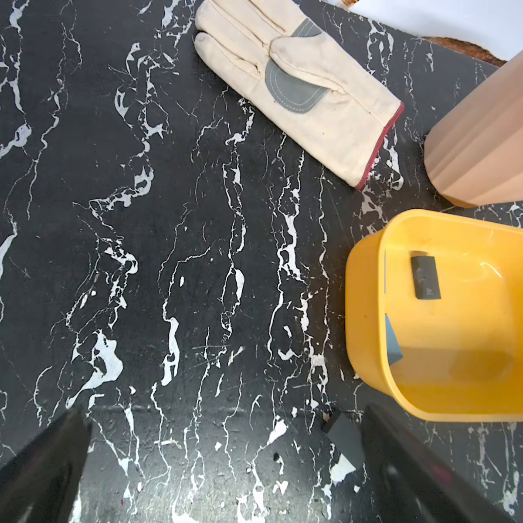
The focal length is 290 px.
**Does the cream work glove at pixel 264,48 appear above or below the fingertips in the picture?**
Above.

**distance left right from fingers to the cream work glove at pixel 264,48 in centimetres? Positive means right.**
3.9

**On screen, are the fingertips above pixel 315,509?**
Yes.

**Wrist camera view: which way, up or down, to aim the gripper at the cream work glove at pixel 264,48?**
up

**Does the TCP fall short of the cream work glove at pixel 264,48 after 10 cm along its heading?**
Yes.

